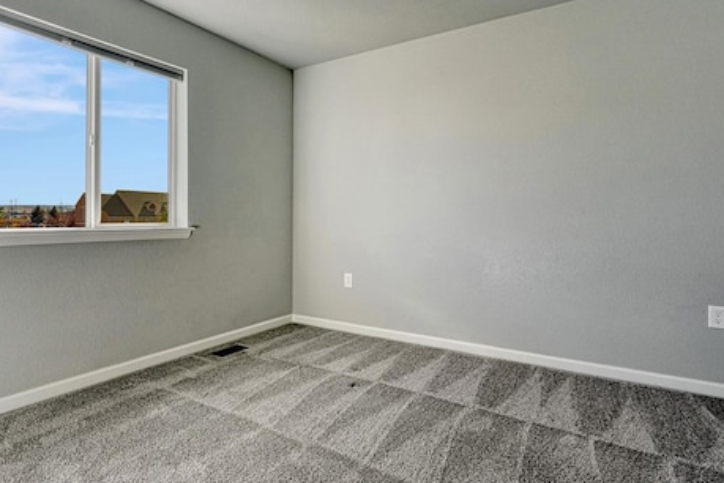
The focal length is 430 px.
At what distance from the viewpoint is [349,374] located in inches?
107

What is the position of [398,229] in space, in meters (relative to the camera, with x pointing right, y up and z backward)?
(0.28, 0.11, -3.45)

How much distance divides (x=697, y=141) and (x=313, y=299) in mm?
2945

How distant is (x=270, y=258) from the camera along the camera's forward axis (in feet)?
12.3

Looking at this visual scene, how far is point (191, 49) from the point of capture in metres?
2.88

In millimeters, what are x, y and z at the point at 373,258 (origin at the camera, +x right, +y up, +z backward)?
(77, -127, -3574)

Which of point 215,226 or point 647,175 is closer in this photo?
point 647,175

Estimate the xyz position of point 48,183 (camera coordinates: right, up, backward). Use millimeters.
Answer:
(-1741, 320, -2229)

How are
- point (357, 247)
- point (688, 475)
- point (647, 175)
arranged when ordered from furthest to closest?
1. point (357, 247)
2. point (647, 175)
3. point (688, 475)

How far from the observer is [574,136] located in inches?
109

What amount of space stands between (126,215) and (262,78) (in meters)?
1.66

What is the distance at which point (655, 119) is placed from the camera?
2548mm

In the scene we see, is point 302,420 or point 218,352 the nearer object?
point 302,420

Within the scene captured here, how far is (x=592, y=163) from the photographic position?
2730 mm

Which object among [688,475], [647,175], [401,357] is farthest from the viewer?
[401,357]

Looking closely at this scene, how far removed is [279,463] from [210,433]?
0.41m

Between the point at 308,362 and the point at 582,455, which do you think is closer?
the point at 582,455

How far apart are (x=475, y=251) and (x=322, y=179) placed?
4.86ft

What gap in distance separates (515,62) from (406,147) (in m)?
0.96

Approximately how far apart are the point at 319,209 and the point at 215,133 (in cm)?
114

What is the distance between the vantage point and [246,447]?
186cm

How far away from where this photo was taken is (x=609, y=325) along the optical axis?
109 inches

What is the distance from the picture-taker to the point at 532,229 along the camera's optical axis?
116 inches
